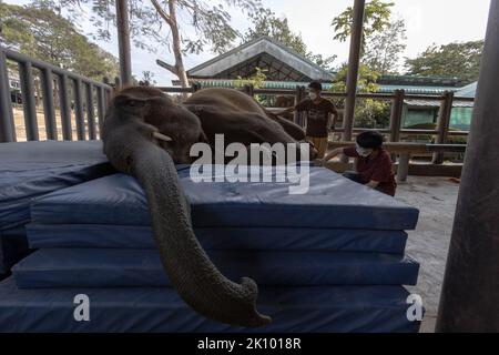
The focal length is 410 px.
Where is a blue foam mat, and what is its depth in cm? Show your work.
Location: (228, 265)
Opposite edges: (12, 269), (418, 269)
Apparent size = 418 − 12 = 406 px
Real size ≈ 195.0 cm
Distance = focal length × real size ÷ apparent size = 410 × 195.0 ÷ 406 = 196.9 cm
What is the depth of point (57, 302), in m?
1.950
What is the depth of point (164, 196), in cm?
188.6
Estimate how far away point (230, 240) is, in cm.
200.6
